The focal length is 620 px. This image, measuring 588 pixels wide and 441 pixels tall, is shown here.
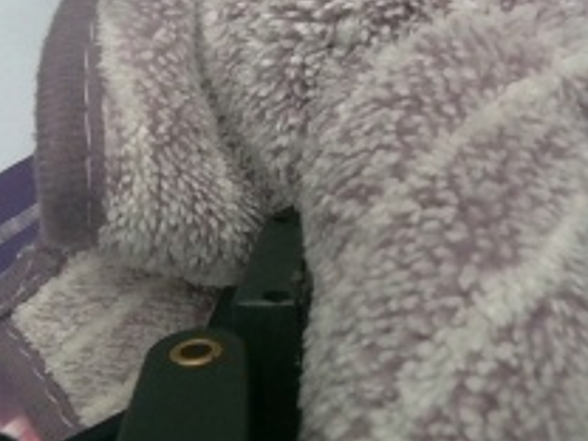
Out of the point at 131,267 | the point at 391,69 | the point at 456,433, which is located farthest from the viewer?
the point at 131,267

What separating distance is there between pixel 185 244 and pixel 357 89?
35 mm

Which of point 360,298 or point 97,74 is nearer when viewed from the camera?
point 360,298

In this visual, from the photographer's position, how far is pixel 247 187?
0.304 ft

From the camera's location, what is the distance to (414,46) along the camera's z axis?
0.076 m

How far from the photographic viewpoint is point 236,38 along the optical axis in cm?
8.7

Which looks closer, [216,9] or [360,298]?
[360,298]

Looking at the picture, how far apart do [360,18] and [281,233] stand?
3.1cm

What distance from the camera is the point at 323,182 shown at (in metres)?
0.075

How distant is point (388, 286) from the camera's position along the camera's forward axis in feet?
0.207

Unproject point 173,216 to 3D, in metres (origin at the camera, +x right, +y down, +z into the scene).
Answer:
(-0.017, -0.001, 0.090)

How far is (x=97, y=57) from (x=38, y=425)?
0.057m

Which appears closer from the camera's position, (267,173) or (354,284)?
(354,284)

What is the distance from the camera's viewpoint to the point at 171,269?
0.096 m

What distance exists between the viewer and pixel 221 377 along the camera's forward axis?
0.067 m

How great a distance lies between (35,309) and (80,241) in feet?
0.047

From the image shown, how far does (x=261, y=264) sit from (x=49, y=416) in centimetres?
4.5

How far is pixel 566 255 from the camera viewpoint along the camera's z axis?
6.4cm

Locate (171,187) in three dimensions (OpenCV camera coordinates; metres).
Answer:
(-0.017, -0.005, 0.090)

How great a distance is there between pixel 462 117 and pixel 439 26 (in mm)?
14

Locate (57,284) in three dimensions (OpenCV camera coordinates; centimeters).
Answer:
(-3.9, 1.1, 10.7)

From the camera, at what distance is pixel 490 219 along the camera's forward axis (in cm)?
6.4

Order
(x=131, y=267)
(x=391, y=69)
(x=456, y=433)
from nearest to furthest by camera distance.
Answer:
1. (x=456, y=433)
2. (x=391, y=69)
3. (x=131, y=267)
